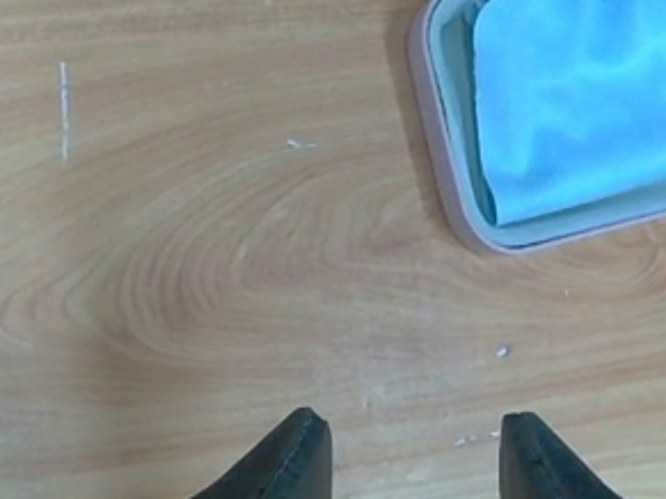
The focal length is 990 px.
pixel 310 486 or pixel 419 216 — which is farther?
pixel 419 216

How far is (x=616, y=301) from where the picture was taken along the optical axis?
268 millimetres

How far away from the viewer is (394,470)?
24.9 cm

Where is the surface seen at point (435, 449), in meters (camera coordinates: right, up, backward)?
(0.027, -0.052, -0.252)

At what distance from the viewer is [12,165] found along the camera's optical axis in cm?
23.1

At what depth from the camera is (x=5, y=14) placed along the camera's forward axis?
0.23 m

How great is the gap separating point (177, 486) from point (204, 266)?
0.172ft

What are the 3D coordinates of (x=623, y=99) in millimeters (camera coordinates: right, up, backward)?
(78, 40, -261)

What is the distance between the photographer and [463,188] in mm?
244

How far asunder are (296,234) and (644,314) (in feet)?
0.33

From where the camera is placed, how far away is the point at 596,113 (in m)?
0.26

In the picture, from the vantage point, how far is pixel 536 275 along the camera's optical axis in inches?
10.31

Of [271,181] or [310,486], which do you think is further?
[271,181]

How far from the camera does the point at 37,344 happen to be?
0.753ft

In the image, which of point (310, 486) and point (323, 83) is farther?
point (323, 83)

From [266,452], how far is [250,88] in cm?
13.8

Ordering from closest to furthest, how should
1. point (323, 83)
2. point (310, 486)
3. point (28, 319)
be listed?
point (310, 486) → point (28, 319) → point (323, 83)

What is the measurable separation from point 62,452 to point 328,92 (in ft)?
0.35

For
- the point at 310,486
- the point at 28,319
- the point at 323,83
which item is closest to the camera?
the point at 310,486

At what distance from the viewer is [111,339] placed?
23.4 cm

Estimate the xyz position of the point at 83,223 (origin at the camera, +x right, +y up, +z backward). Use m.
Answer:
(-0.057, 0.006, -0.234)

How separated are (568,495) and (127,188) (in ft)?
0.52
